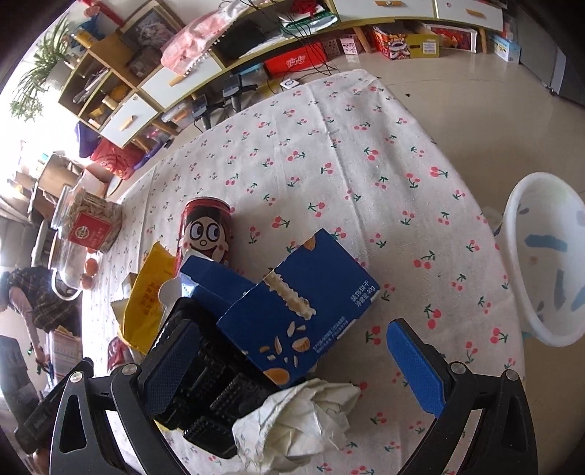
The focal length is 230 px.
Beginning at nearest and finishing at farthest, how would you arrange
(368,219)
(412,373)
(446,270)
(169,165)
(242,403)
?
(412,373) < (242,403) < (446,270) < (368,219) < (169,165)

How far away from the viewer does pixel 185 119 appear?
94.3 cm

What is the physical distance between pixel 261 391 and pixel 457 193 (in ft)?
0.715

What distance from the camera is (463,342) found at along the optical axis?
0.124 m

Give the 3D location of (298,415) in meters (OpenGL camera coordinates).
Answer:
(0.002, -0.081, -0.095)

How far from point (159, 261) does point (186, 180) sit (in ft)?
0.450

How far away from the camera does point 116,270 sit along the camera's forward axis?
1.012ft

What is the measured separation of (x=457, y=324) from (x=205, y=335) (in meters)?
0.176

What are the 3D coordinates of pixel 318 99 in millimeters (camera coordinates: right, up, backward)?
(30, 199, -233)

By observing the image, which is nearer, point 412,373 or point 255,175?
point 412,373

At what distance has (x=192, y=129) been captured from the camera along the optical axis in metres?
0.968

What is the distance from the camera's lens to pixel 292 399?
10.2cm

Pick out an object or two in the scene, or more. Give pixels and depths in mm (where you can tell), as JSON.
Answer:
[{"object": "white bin", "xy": [545, 256]}, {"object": "blue biscuit box", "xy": [300, 307], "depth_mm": 132}, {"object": "crumpled white tissue", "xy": [300, 420], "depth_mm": 93}, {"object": "upright can", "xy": [207, 228], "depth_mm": 185}, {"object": "black plastic tray", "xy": [205, 384], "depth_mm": 121}]

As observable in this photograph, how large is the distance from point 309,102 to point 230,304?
0.256m

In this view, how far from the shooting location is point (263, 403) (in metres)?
0.120

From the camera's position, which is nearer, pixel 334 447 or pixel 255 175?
pixel 334 447

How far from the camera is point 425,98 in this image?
529 millimetres

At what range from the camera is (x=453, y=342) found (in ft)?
0.414
